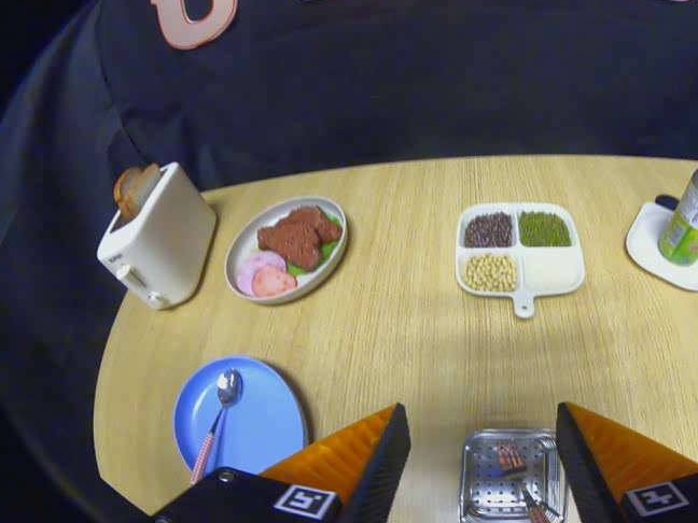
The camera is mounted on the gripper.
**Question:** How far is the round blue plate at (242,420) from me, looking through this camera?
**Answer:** It's roughly 15in from the lens.

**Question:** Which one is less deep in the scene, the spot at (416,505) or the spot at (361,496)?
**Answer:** The spot at (361,496), by the look of it.

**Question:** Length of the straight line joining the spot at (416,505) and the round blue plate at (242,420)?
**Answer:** Somewhere around 9in.

